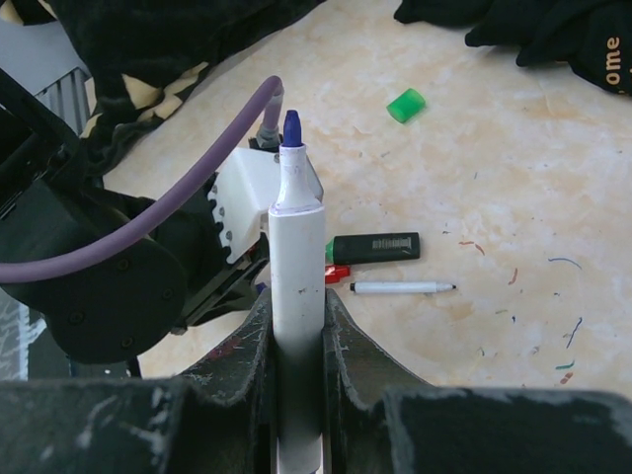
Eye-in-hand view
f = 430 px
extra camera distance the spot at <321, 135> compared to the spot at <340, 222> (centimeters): 6.3
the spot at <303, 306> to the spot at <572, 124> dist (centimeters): 36.9
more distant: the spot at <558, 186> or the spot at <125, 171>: spot at <125, 171>
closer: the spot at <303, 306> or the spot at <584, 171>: spot at <303, 306>
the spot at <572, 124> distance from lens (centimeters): 36.9
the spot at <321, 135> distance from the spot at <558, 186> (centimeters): 23.7
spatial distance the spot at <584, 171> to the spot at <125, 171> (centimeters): 52.0
